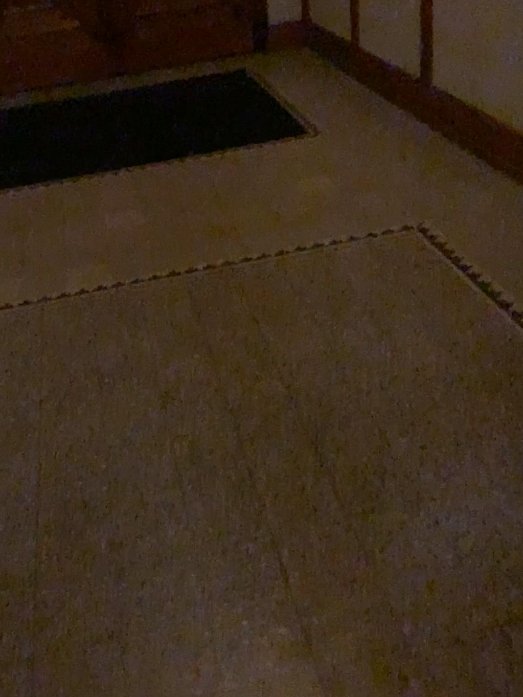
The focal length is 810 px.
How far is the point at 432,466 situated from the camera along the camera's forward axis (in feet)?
7.26

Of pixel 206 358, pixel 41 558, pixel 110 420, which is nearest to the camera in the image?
pixel 41 558

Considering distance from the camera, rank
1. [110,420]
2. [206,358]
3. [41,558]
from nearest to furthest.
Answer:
[41,558], [110,420], [206,358]

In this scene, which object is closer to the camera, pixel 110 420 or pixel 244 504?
pixel 244 504

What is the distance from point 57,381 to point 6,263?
1.18 m

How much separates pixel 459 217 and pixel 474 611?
219 cm

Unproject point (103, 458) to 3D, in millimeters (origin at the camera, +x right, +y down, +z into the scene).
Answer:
(-470, 325, 2378)

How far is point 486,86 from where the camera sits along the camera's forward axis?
4018 millimetres

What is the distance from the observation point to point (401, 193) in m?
3.92

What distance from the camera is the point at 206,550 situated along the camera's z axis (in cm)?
202

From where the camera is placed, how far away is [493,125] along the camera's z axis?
13.1 feet

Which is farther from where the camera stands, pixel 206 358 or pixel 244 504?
pixel 206 358

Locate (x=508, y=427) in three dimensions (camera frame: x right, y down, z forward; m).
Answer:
(0.70, 0.22, 2.32)

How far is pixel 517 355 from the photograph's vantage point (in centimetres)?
263

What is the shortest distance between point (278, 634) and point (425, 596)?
0.34m

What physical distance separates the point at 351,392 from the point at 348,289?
27.3 inches

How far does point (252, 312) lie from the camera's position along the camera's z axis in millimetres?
3053

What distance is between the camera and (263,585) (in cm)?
191

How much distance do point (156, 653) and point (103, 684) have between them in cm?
13

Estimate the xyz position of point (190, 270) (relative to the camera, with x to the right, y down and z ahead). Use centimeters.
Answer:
(-30, -33, 343)

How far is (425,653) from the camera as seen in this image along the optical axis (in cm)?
171

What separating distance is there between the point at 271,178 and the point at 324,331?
1.66 meters
